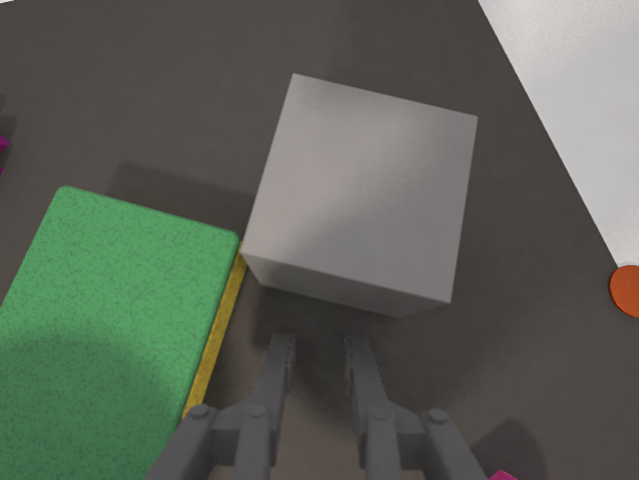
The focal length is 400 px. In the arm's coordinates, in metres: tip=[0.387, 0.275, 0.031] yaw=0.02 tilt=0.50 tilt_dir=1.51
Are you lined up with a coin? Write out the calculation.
Coin: pixel (625, 289)
Going straight down, the gripper lands at: (319, 347)
Gap right in the image ~ 0.128 m
Gap up in the image ~ 0.025 m
Image right, in the arm's axes = (cos(yaw), sin(yaw)) = (cos(0.02), sin(0.02)) = (1.000, 0.020)
Image up, in the arm's axes = (-sin(yaw), cos(yaw)) = (-0.020, 1.000)
Move = gap right * image right + gap up * image up = 0.128 * (1.000, 0.020) + 0.025 * (-0.020, 1.000) = (0.128, 0.028) m
New position = tip + move = (0.387, 0.275) + (0.128, 0.028) = (0.515, 0.303) m
Length of the move = sqrt(0.128**2 + 0.028**2) = 0.131 m
Lined up (within 0.02 m)? 0.131 >= 0.02, so no
